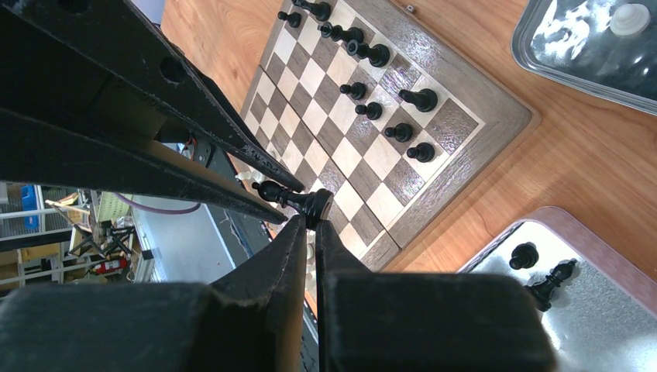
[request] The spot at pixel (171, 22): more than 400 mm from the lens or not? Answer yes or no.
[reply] yes
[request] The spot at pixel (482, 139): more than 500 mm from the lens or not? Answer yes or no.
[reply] no
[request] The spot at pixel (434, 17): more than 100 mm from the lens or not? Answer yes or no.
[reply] yes
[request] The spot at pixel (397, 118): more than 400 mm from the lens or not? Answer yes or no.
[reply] no
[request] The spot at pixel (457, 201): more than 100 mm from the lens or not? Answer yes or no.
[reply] yes
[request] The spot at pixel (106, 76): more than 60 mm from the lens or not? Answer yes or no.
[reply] yes
